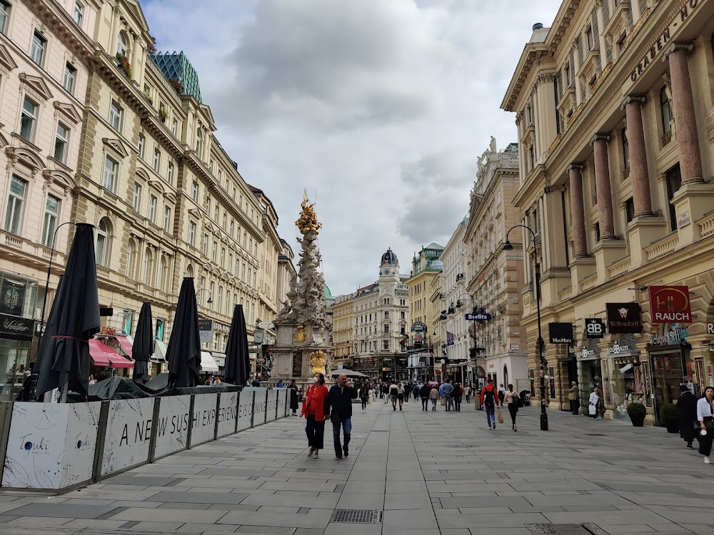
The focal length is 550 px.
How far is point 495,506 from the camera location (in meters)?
7.60

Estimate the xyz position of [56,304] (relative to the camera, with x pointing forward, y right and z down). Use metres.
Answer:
(9.41, -5.13, 0.63)

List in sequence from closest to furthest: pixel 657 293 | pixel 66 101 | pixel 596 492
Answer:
pixel 596 492 → pixel 657 293 → pixel 66 101

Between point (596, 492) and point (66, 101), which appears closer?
point (596, 492)

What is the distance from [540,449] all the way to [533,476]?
4.50m

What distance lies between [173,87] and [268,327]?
81.5ft

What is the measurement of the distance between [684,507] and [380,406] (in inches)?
1284

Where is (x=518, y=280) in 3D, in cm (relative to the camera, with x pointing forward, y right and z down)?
(4466, 1309, 107)

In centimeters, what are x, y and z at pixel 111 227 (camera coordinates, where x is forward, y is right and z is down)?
(3316, -1474, -242)

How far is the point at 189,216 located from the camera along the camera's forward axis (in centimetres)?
4591

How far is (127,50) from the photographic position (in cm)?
3562

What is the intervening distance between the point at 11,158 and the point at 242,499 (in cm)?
2330

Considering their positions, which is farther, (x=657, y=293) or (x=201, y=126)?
(x=201, y=126)

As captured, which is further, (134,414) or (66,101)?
(66,101)

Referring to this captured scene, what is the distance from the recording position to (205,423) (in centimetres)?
1415

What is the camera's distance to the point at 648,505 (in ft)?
24.8

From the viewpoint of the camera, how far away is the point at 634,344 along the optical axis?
2202 centimetres

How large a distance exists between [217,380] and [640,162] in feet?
81.8

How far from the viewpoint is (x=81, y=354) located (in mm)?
9320

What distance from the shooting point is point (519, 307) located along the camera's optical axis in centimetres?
4431

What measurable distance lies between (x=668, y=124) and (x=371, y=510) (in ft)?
71.9

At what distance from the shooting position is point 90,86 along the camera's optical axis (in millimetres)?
30875

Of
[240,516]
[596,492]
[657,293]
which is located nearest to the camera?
[240,516]
